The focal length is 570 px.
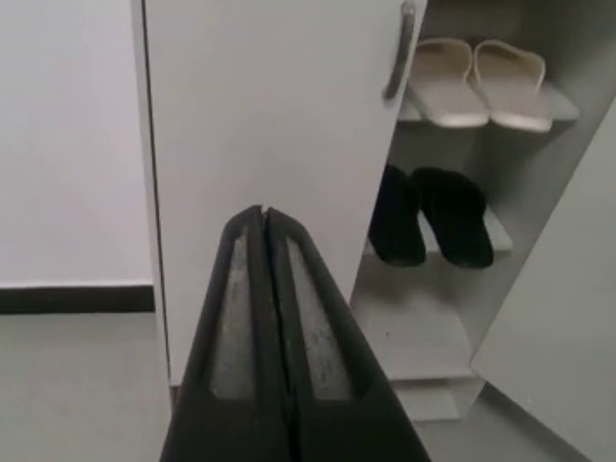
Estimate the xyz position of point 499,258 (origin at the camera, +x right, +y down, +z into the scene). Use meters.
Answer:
(0.305, 0.046, 0.978)

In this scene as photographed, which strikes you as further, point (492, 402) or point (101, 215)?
point (492, 402)

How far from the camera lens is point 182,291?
771 mm

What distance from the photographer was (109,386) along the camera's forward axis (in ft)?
3.530

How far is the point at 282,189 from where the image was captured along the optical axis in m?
0.692

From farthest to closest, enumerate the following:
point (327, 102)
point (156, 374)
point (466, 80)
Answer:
1. point (156, 374)
2. point (466, 80)
3. point (327, 102)

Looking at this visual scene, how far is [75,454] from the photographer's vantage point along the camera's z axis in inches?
38.26

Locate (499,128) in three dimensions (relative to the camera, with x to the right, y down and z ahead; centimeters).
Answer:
(30.4, -16.5, 98.1)

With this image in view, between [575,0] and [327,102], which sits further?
[575,0]

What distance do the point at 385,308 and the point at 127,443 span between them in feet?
1.827

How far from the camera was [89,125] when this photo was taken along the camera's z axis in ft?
3.003

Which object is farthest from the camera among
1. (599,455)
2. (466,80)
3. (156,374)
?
(156,374)

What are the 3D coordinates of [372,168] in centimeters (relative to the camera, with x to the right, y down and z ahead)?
(7.3, -7.4, 69.6)

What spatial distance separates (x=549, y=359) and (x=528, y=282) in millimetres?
131

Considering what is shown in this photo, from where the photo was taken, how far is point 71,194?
996 mm

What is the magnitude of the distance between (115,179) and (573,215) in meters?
0.727

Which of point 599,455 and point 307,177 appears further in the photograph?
point 599,455

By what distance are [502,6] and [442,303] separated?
0.541m

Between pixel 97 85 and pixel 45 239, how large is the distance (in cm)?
35.4

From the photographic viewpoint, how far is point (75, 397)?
3.438 feet

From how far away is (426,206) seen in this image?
0.988 m

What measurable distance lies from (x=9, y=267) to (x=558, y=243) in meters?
0.983

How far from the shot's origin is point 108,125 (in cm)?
92.2
